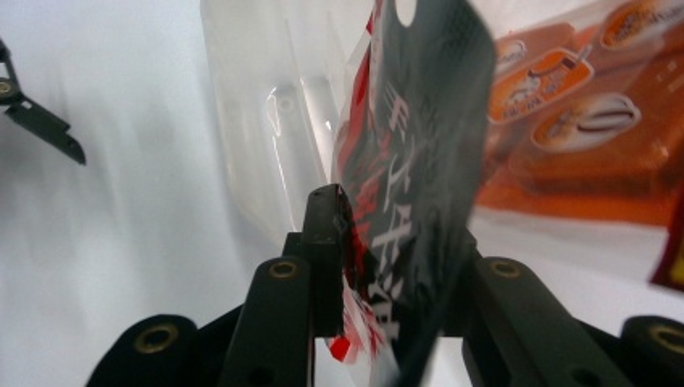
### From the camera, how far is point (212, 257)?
8.7 in

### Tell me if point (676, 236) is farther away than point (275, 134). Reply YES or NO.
NO

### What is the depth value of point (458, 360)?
8.1 in

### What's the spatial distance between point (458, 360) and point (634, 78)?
6.5 in

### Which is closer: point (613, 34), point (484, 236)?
Point (613, 34)

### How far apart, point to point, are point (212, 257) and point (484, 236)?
6.9 in

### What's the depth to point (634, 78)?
5.4 in

